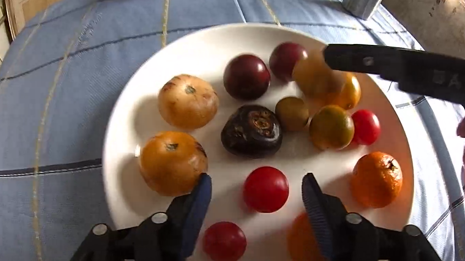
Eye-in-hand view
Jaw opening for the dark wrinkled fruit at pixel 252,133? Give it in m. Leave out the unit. 0.042
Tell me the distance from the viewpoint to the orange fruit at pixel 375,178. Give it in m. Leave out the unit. 0.132
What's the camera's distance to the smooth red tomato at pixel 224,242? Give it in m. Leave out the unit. 0.105
